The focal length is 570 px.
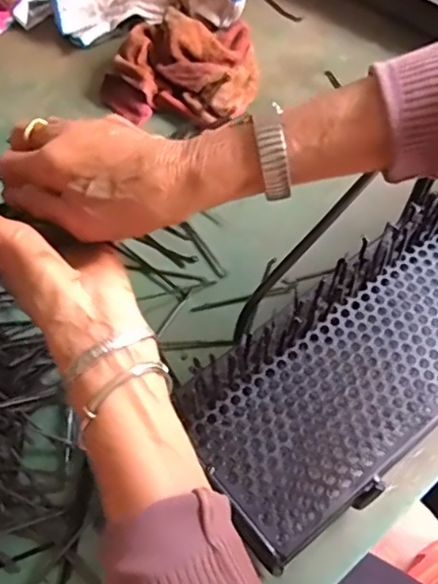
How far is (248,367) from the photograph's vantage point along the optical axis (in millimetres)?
445

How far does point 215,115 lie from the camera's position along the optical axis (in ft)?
2.256

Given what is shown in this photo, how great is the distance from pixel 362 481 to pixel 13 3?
0.744m

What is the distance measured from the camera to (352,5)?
2.632 ft

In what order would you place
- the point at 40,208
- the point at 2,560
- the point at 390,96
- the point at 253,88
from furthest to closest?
the point at 253,88 → the point at 2,560 → the point at 40,208 → the point at 390,96

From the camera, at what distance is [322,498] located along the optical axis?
38.8 centimetres

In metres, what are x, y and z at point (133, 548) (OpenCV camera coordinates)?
(-0.040, 0.119, 0.256)

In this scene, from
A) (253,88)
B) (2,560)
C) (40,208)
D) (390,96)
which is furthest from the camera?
(253,88)

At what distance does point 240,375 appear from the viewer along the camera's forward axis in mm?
442

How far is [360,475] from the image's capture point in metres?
0.400

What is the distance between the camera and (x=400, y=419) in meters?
0.419

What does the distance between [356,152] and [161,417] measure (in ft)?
0.577

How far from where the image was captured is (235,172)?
1.041 feet

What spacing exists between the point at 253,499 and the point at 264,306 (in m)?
0.220

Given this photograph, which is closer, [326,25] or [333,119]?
[333,119]

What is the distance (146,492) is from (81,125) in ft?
0.700

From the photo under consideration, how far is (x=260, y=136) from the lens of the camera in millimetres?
310

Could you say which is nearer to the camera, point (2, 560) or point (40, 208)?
point (40, 208)

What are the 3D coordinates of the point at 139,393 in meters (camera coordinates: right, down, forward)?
(-0.041, 0.053, 0.289)

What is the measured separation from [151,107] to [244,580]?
1.886 ft

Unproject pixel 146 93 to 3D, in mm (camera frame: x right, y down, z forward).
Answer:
(-88, -236, 694)

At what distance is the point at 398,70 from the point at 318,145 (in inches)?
2.13
